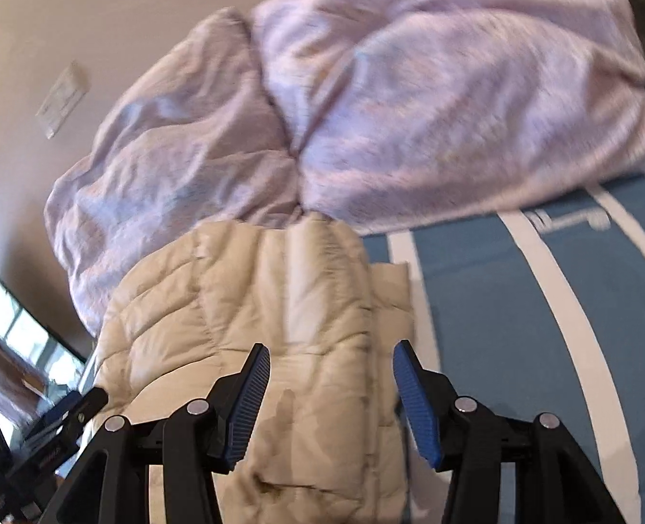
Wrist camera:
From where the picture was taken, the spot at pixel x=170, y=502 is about 3.8 cm away.
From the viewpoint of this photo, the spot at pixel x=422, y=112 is 25.4 cm away.
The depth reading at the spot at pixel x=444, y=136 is 26.0 cm.
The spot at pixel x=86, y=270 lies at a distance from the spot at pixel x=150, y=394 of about 48.3 cm.
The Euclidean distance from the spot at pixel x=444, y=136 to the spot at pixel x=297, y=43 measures 19.0 cm.
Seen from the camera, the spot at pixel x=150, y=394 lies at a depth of 17.4 cm.
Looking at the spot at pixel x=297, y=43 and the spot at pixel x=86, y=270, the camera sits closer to the spot at pixel x=297, y=43.
